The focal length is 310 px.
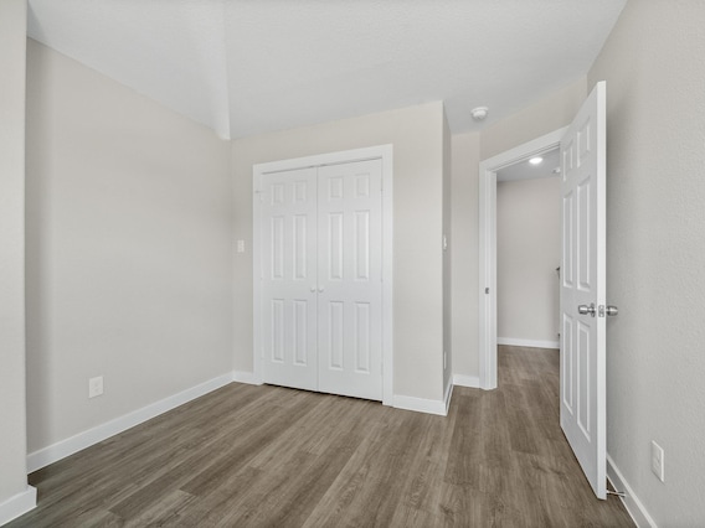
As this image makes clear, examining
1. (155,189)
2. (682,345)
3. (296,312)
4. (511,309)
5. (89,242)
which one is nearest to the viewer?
(682,345)

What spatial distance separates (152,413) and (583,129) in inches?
137

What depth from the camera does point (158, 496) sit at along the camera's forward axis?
5.21 feet

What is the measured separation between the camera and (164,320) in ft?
8.36

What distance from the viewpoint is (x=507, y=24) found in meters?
1.61

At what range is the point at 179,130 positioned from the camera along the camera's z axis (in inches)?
105

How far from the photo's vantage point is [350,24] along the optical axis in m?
1.64

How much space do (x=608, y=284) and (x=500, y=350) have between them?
2871mm

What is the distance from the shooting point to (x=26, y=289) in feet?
5.86

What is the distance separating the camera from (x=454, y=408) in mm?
2520

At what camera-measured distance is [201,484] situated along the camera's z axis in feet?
5.49

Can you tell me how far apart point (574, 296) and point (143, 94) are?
3.33m

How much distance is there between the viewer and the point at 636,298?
1422 mm

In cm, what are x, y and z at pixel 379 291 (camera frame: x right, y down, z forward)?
(23, 24, 264)

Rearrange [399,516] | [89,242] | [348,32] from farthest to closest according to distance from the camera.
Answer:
[89,242] > [348,32] > [399,516]

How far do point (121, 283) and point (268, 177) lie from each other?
1.51 metres

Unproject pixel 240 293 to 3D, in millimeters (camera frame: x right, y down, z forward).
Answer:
(-1137, 298, 3192)

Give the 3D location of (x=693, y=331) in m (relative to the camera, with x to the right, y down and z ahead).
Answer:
(1.18, 0.23, 1.04)

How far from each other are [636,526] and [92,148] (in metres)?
3.61

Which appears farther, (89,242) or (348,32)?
(89,242)

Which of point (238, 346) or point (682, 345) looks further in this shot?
point (238, 346)

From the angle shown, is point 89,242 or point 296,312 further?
point 296,312

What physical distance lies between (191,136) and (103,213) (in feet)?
3.39
